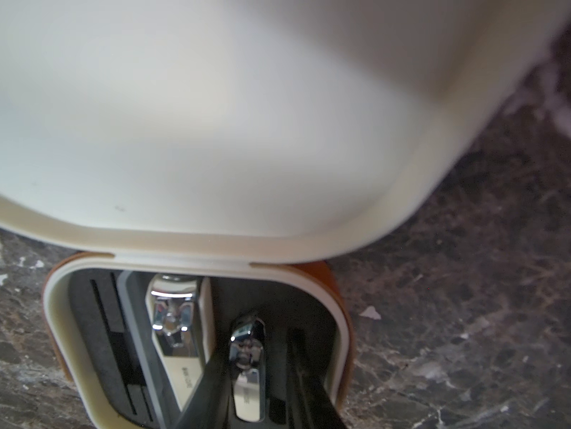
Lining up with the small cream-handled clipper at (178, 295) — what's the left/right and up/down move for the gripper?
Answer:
2.4cm to the left / 3.5cm up
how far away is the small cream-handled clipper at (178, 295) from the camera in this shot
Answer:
7.4cm
